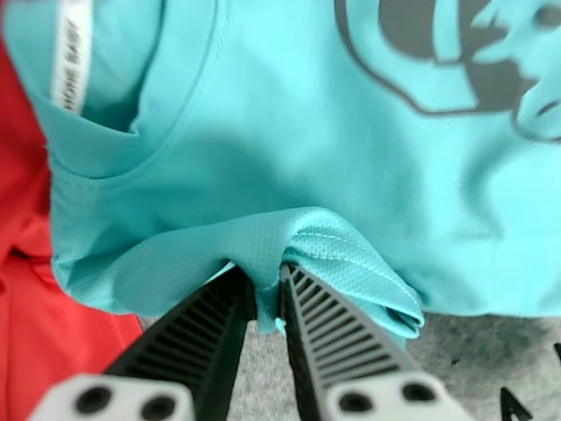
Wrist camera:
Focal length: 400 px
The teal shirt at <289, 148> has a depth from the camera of 15.6 cm.
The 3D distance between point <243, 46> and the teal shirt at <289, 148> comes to 4.1 cm.
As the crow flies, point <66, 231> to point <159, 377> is 8.9 cm.
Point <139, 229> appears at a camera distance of 15.8 cm.
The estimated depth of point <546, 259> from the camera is 17.2 cm.
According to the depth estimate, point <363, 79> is 15.4 cm from the camera.
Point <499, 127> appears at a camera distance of 16.1 cm.
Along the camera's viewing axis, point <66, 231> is 14.8 cm out.
